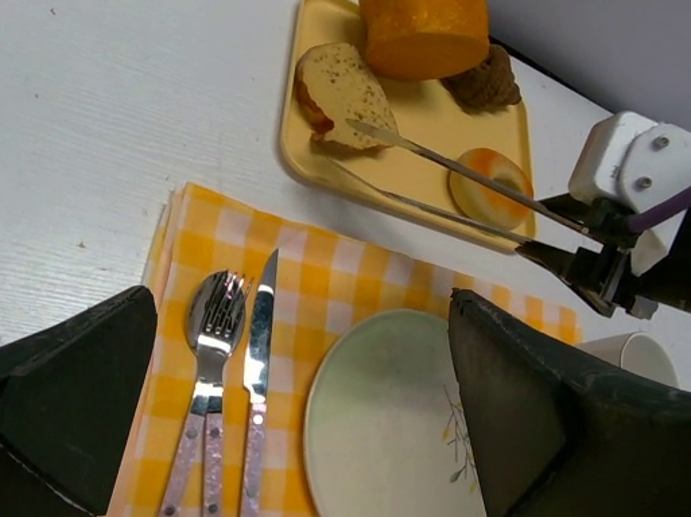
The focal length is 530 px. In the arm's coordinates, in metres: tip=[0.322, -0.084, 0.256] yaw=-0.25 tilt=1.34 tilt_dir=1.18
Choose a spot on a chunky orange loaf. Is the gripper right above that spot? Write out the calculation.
Chunky orange loaf: pixel (426, 10)
Spot straight below the gripper: (125, 397)
Gap right in the picture ≈ 0.176 m
Gap up in the picture ≈ 0.318 m
Picture right, in the arm's axes = (cos(yaw), sin(yaw)) = (cos(-0.25), sin(-0.25)) = (0.969, -0.247)
Picture up, in the arm's axes = (-sin(yaw), cos(yaw)) = (0.247, 0.969)
Move = gap right × picture right + gap up × picture up = 0.176 × (0.969, -0.247) + 0.318 × (0.247, 0.969) = (0.249, 0.265) m
New position = tip + move = (0.322, -0.084) + (0.249, 0.265) = (0.571, 0.181) m
Length of the move = √(0.249² + 0.265²) = 0.364 m
Lined up (within 0.02 m)? 0.364 ≥ 0.02, so no
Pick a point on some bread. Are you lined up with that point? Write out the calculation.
Bread: pixel (345, 92)
Spot straight below the gripper: (125, 397)
Gap right in the picture ≈ 0.145 m
Gap up in the picture ≈ 0.276 m
Picture right, in the arm's axes = (cos(yaw), sin(yaw)) = (cos(-0.25), sin(-0.25)) = (0.969, -0.247)
Picture up, in the arm's axes = (-sin(yaw), cos(yaw)) = (0.247, 0.969)
Move = gap right × picture right + gap up × picture up = 0.145 × (0.969, -0.247) + 0.276 × (0.247, 0.969) = (0.209, 0.232) m
New position = tip + move = (0.322, -0.084) + (0.209, 0.232) = (0.531, 0.148) m
Length of the move = √(0.209² + 0.232²) = 0.312 m
Lined up (within 0.02 m)? 0.312 ≥ 0.02, so no
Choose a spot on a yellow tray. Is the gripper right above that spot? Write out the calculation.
Yellow tray: pixel (302, 155)
Spot straight below the gripper: (125, 397)
Gap right in the picture ≈ 0.117 m
Gap up in the picture ≈ 0.214 m
Picture right, in the arm's axes = (cos(yaw), sin(yaw)) = (cos(-0.25), sin(-0.25)) = (0.969, -0.247)
Picture up, in the arm's axes = (-sin(yaw), cos(yaw)) = (0.247, 0.969)
Move = gap right × picture right + gap up × picture up = 0.117 × (0.969, -0.247) + 0.214 × (0.247, 0.969) = (0.166, 0.178) m
New position = tip + move = (0.322, -0.084) + (0.166, 0.178) = (0.488, 0.094) m
Length of the move = √(0.166² + 0.178²) = 0.243 m
Lined up (within 0.02 m)? 0.243 ≥ 0.02, so no
